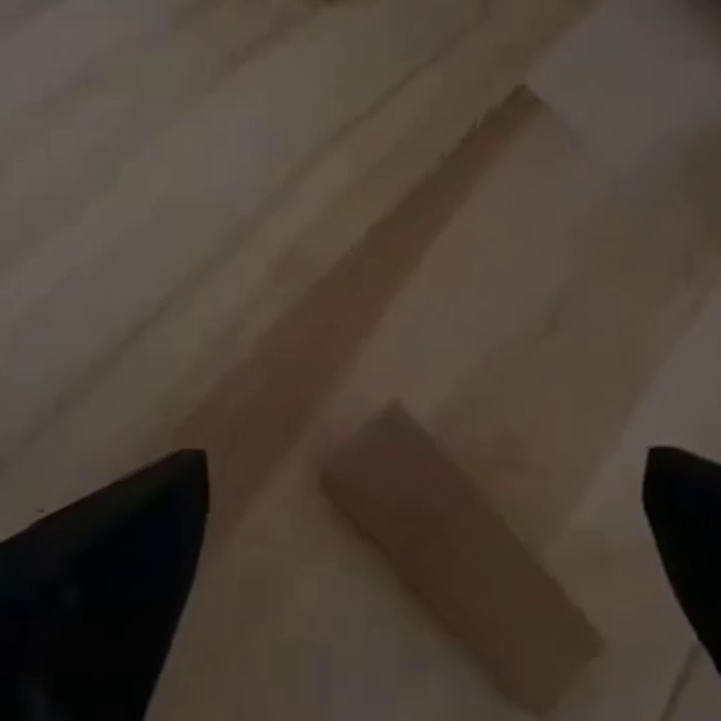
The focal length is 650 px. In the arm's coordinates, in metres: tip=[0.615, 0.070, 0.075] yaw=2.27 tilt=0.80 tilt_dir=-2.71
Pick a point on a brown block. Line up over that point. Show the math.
Brown block: pixel (397, 487)
Spot straight below the gripper: (355, 533)
Offset right in the image ≈ 0.011 m
Offset up in the image ≈ 0.012 m
Image right, in the arm's axes = (cos(yaw), sin(yaw)) = (cos(2.27), sin(2.27)) = (-0.644, 0.765)
Image up, in the arm's axes = (-sin(yaw), cos(yaw)) = (-0.765, -0.644)
Move = offset right × image right + offset up × image up = 0.011 × (-0.644, 0.765) + 0.012 × (-0.765, -0.644) = (-0.016, 0.001) m
Target = tip + move = (0.615, 0.070) + (-0.016, 0.001) = (0.599, 0.071) m
Distance to move = √((-0.016)² + 0.001²) = 0.016 m
Lined up to begin with (within 0.02 m)? 0.016 < 0.02, so yes
